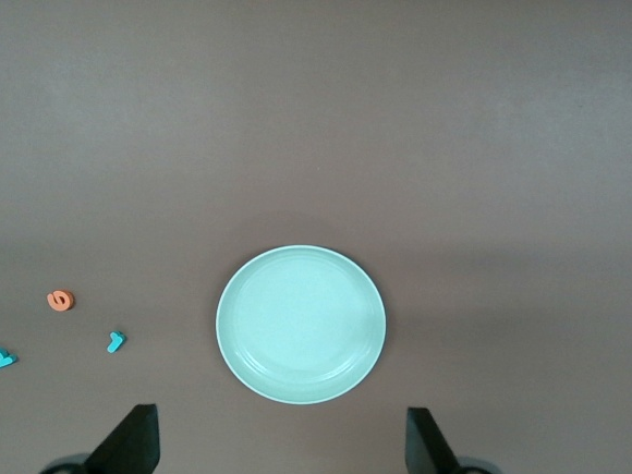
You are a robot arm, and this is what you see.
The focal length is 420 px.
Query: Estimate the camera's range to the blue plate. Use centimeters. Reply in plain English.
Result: I'd say 51.2cm.
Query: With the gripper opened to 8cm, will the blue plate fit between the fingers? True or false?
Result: False
